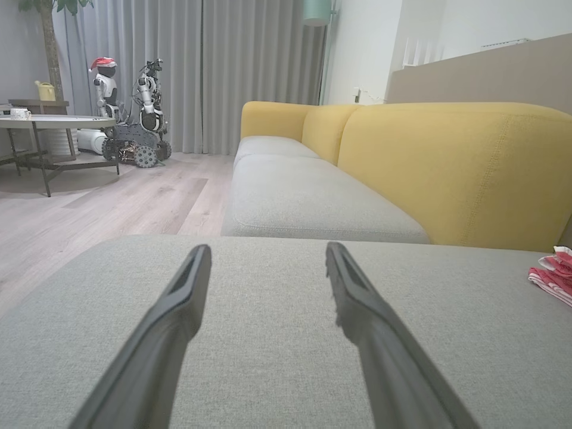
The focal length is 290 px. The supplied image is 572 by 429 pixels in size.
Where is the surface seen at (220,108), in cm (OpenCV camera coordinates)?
(-80.8, -130.5, 360.3)

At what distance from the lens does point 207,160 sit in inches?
130.70

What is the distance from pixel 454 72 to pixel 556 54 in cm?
48.0

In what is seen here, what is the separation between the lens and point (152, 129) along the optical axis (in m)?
2.78

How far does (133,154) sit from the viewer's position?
269.2cm

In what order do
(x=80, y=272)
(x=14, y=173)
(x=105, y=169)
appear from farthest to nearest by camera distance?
(x=105, y=169)
(x=14, y=173)
(x=80, y=272)

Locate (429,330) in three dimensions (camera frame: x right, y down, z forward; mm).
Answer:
(168, 136, 343)

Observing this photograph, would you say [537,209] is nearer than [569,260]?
No

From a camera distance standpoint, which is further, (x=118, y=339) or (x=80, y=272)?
(x=80, y=272)

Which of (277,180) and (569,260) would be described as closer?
(569,260)

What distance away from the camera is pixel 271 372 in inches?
10.70

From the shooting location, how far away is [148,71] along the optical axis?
2.63 meters

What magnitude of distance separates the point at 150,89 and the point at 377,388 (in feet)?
10.14

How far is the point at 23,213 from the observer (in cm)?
143.2

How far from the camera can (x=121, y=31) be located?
10.511ft

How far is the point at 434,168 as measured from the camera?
2.897 ft

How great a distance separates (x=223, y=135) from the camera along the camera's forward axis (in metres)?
3.71

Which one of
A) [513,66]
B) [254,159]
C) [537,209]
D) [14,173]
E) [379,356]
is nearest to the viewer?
[379,356]

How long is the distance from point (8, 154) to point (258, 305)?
2.61 metres

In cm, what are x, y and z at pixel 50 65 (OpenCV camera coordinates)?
(-224.7, -143.9, 262.0)

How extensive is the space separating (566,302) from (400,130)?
0.81m

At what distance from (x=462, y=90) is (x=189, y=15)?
3.20 metres

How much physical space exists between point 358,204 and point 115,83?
3.44 meters
